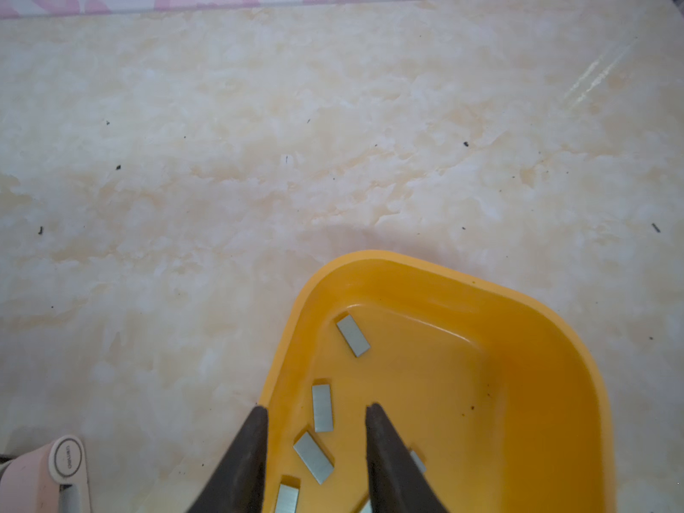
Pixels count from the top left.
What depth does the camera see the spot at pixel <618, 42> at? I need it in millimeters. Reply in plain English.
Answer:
Close to 349 mm.
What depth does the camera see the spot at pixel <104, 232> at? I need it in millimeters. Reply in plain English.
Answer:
Close to 230 mm.
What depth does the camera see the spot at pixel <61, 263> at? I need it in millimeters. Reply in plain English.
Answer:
Close to 219 mm.
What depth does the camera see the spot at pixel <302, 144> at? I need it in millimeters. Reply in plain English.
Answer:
Close to 275 mm.
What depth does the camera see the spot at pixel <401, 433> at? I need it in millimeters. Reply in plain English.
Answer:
Close to 196 mm.
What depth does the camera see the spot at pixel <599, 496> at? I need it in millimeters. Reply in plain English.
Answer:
Close to 141 mm.
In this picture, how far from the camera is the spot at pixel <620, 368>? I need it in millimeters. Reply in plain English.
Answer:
226 mm.
